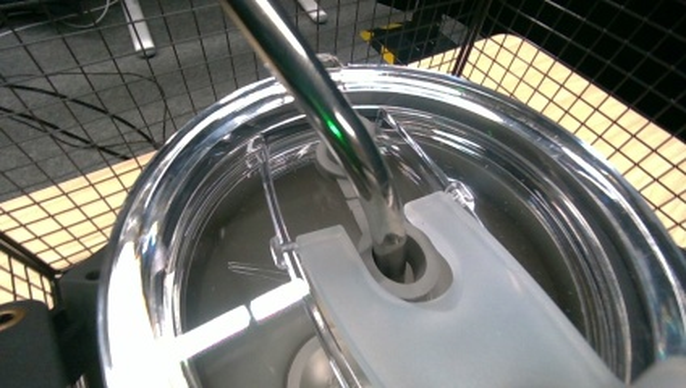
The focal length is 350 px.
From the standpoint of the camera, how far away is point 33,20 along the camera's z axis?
4.596ft

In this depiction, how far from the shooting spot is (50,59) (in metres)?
1.307

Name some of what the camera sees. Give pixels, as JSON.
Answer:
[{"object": "metal straw", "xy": [324, 105]}]
